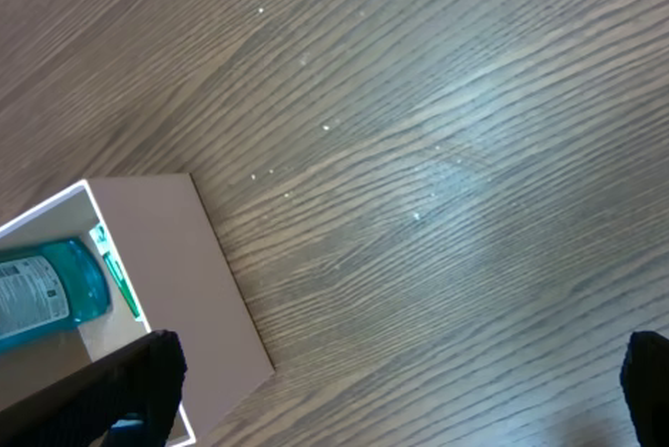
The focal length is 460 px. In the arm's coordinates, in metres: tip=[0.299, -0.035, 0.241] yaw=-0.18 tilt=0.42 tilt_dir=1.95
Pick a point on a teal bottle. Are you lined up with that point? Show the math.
Teal bottle: at (24, 292)
Going straight down, the gripper lands at: (478, 210)
Gap right in the picture: about -0.346 m
Gap up in the picture: about -0.068 m
Picture right, in the arm's axes = (cos(yaw), sin(yaw)) = (cos(-0.18), sin(-0.18)) = (0.984, -0.179)
Picture up, in the arm's axes = (-sin(yaw), cos(yaw)) = (0.179, 0.984)
Move = gap right * picture right + gap up * picture up = -0.346 * (0.984, -0.179) + (-0.068) * (0.179, 0.984) = (-0.353, -0.005) m
Goal = tip + move = (0.299, -0.035) + (-0.353, -0.005) = (-0.054, -0.040) m
Length of the move = sqrt((-0.353)^2 + (-0.005)^2) = 0.353 m
Lined up (within 0.02 m)? 0.353 >= 0.02, so no
